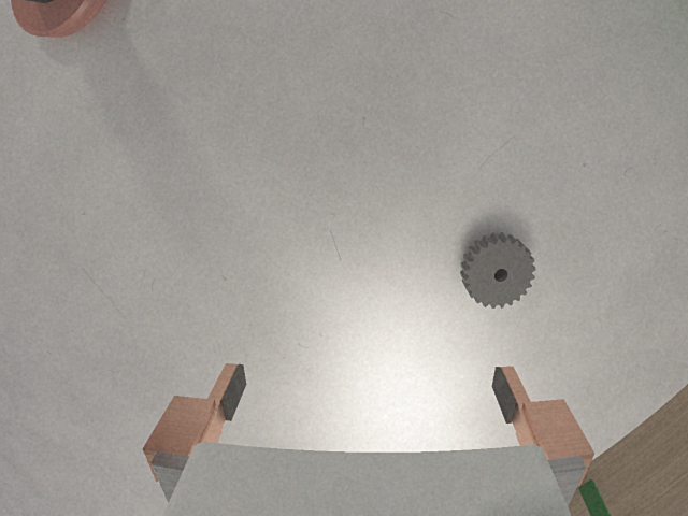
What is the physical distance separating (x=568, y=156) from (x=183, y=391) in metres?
0.346

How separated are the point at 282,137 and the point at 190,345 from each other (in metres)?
0.174

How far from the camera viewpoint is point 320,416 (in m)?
0.336

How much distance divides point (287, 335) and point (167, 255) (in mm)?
105

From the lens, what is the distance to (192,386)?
0.332 metres

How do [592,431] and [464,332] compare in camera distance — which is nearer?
[464,332]

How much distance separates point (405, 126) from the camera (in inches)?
9.91

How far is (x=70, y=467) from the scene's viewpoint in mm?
396

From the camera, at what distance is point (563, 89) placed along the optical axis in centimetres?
23.6

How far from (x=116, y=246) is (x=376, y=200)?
0.193 m

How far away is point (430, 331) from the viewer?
0.302m

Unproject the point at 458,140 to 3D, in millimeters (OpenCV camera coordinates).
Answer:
(70, -73, 253)

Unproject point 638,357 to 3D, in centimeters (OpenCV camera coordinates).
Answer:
(25.4, 8.7, 30.6)

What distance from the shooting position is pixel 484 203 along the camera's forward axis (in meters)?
0.266

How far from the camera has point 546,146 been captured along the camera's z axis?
250mm
